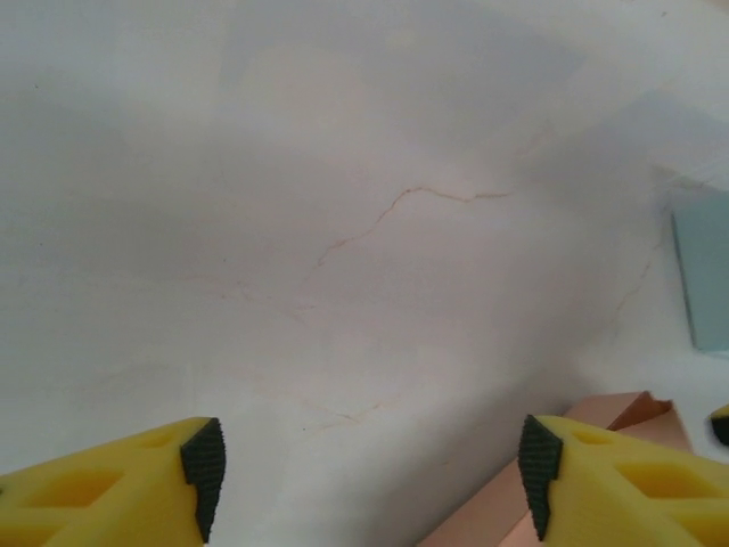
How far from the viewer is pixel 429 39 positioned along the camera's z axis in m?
0.257

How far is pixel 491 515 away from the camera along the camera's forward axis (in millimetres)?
176

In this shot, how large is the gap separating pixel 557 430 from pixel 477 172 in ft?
0.623

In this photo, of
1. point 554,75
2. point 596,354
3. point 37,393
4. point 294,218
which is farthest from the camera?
point 554,75

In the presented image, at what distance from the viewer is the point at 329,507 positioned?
17.1 cm

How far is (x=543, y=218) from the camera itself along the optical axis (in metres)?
0.264

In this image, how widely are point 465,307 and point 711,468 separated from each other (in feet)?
0.515

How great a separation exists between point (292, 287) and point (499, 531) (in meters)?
0.121

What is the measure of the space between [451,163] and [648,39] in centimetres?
27.2

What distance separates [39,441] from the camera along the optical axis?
0.138m

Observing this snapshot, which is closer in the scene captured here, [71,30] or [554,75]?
[71,30]

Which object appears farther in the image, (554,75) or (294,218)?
(554,75)

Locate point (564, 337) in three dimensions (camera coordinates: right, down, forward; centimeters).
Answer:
(11.1, 3.6, 24.8)

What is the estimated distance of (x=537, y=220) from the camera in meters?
0.261

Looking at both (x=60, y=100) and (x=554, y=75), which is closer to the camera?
(x=60, y=100)

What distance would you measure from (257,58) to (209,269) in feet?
0.337

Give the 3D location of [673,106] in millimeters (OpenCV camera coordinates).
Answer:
(255, -138, 367)

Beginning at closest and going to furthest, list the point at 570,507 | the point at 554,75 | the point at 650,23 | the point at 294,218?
the point at 570,507 < the point at 294,218 < the point at 554,75 < the point at 650,23

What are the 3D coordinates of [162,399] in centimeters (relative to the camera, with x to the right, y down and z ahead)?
(-7.1, 4.4, 15.5)

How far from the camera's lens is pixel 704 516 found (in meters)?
0.057

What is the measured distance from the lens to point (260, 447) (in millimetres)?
165

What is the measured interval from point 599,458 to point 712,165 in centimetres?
41.2

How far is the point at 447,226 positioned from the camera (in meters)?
0.230

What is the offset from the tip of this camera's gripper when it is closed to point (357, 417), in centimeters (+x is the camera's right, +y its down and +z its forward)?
(-0.5, 2.5, 9.1)

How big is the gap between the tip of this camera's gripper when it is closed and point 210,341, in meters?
0.094

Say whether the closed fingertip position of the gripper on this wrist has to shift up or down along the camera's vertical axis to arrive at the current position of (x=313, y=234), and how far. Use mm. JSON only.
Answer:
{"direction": "up", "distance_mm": 52}

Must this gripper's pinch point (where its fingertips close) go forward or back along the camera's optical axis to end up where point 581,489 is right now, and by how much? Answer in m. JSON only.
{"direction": "back", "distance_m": 0.024}
